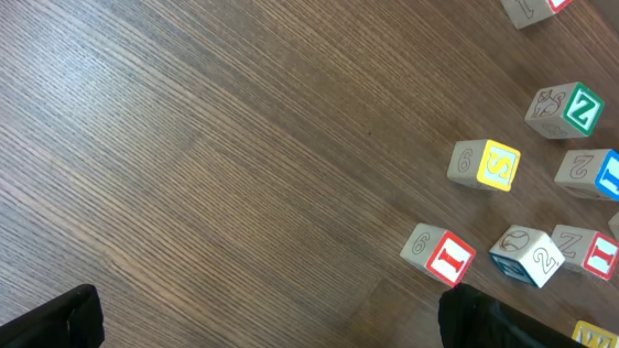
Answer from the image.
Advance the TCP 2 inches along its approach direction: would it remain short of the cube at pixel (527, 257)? yes
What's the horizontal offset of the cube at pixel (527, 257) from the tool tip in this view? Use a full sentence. Lining my fingers up with the cube at pixel (527, 257) takes a sideways move of 7.0 inches to the right.
